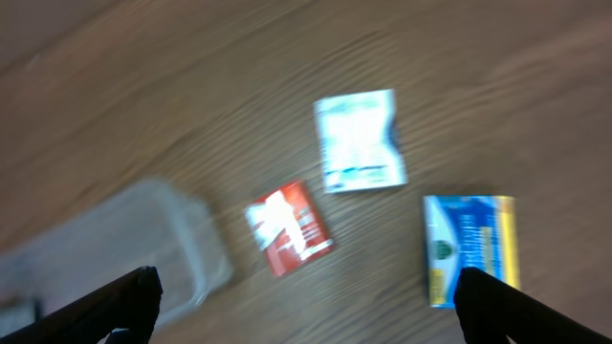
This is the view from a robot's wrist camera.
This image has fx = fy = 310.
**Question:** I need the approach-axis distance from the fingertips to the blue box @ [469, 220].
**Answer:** 19.5 centimetres forward.

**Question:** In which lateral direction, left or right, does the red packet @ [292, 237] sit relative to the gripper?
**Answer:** Left, no doubt.

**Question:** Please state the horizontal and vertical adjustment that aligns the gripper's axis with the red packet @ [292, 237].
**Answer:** Move the gripper 1.4 centimetres to the left and 13.6 centimetres down.

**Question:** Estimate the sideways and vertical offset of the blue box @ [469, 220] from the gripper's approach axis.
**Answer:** The alignment correction needed for the blue box @ [469, 220] in the gripper's own frame is 16.8 centimetres to the right and 10.5 centimetres down.

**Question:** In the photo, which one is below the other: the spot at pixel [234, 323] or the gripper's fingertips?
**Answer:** In the photo, the spot at pixel [234, 323] is below the gripper's fingertips.

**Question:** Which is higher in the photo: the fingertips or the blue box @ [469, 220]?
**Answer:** The blue box @ [469, 220] is higher in the photo.

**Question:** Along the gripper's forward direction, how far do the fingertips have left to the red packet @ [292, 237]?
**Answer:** 20.7 centimetres forward.

